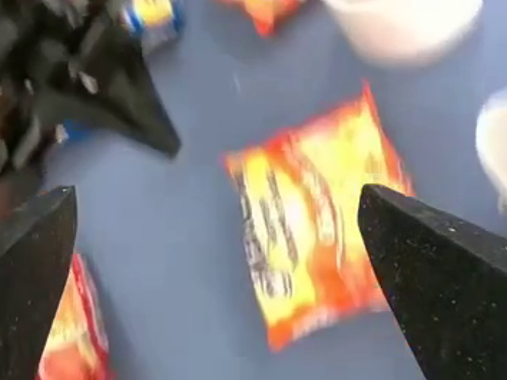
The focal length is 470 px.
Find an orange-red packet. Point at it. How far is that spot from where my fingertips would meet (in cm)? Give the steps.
Where the fingertips would meet: pixel (230, 208), depth ~ 10.9 cm
Orange-red packet: pixel (300, 175), depth ~ 30.3 cm
Forward = object depth - fingertip depth = 30.3 - 10.9 = 19.4 cm
Right of the fingertips ~ 6.4 cm
Down from the fingertips ~ 1.2 cm
Total distance = sqrt(forward**2 + right**2 + down**2) = sqrt(19.4**2 + 6.4**2 + 1.2**2) = 20.5 cm
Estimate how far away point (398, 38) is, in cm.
31.6
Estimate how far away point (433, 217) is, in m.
0.086
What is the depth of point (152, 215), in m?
0.415
